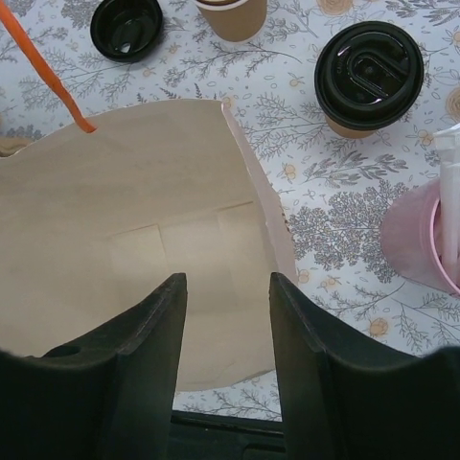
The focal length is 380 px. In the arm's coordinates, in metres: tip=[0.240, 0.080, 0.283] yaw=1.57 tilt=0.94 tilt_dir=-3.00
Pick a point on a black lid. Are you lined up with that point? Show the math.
Black lid: at (369, 69)
Where the gripper would land if lowered straight down: (279, 265)
Gap right in the picture ~ 0.083 m
Gap up in the picture ~ 0.162 m
Picture right, in the arm's axes = (cos(yaw), sin(yaw)) = (cos(1.57), sin(1.57)) = (0.001, 1.000)
Picture up, in the arm's axes = (-sin(yaw), cos(yaw)) = (-1.000, 0.001)
Move = gap right * picture right + gap up * picture up = 0.083 * (0.001, 1.000) + 0.162 * (-1.000, 0.001) = (-0.162, 0.083) m
Target = tip + move = (0.240, 0.080) + (-0.162, 0.083) = (0.078, 0.163) m
Length of the move = sqrt((-0.162)**2 + 0.083**2) = 0.182 m
Lined up (within 0.02 m)? 0.182 >= 0.02, so no
